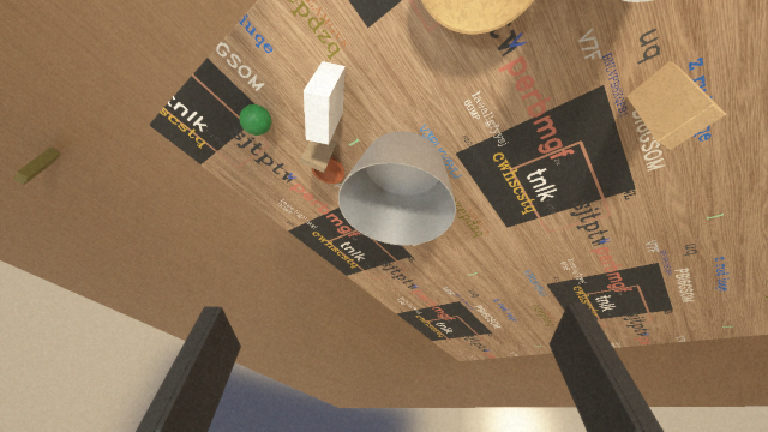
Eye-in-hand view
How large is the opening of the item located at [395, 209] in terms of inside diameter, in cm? 15.9 centimeters
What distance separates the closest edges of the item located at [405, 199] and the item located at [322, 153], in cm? 3.4 centimeters
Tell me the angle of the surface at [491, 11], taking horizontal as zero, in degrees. 41 deg
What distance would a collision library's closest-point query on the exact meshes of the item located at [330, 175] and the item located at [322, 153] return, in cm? 1.1 centimeters
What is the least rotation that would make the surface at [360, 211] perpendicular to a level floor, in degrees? 11 deg
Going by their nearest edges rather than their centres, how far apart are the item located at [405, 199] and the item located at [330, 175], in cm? 2.9 centimeters
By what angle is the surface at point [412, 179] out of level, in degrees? 0 deg
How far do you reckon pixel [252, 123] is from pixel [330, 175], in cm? 14.6 centimeters
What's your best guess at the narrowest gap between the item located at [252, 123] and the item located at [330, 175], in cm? 7.8 centimeters
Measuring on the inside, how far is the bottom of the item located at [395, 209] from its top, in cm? 9.1 centimeters
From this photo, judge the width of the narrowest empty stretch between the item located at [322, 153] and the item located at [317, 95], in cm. 4.4 centimeters
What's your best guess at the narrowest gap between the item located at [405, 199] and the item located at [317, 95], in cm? 4.4 centimeters
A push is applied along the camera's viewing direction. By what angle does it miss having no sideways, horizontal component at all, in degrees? 49 deg
